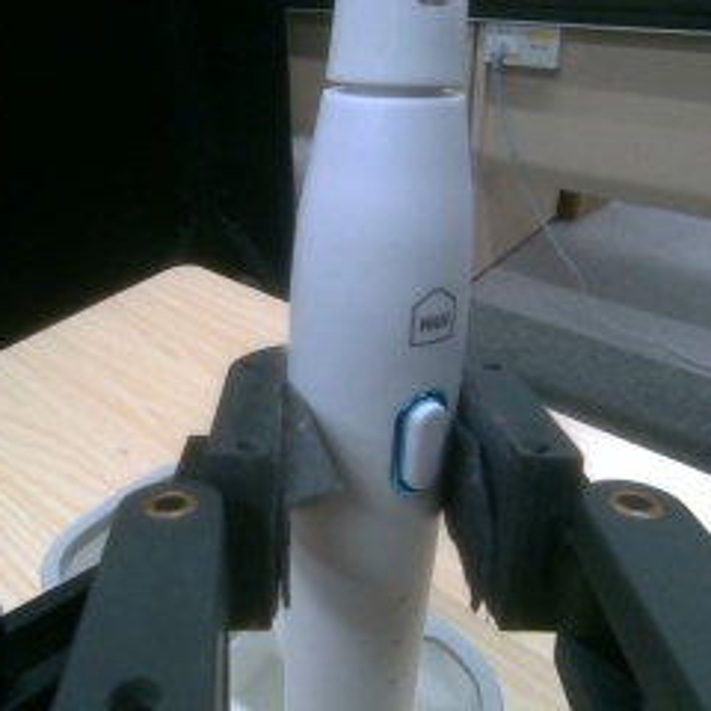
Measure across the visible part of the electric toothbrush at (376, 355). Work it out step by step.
Actual size ≈ 2.4 cm
Opposite edges: (288, 351), (463, 359)
Size in the image = √((463 - 288)² + (359 - 351)²) = 175 px
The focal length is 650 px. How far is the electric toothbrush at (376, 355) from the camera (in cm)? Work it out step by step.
Distance = focal length × actual size / size in the image = 650 × 2.4 / 175 = 8.9 cm
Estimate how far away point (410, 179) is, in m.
0.08
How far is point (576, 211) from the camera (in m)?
2.04
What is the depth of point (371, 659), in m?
0.10
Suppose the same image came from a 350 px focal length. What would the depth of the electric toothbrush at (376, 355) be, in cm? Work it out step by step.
Distance = focal length × actual size / size in the image = 350 × 2.4 / 175 = 4.8 cm
